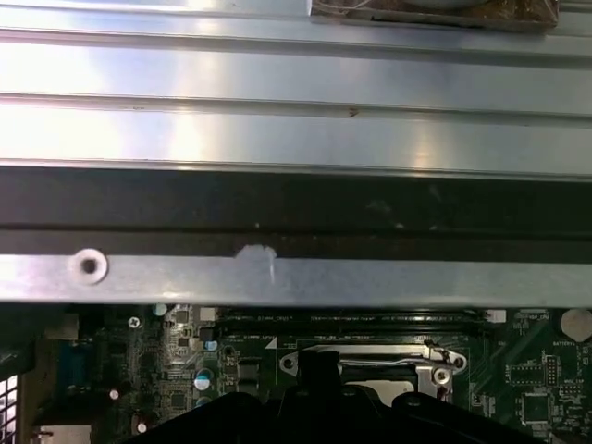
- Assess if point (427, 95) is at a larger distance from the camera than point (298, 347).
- Yes
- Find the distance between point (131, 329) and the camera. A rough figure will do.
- 194 millimeters
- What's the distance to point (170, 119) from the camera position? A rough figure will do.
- 227 millimeters
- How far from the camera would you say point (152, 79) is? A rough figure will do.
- 227 millimeters
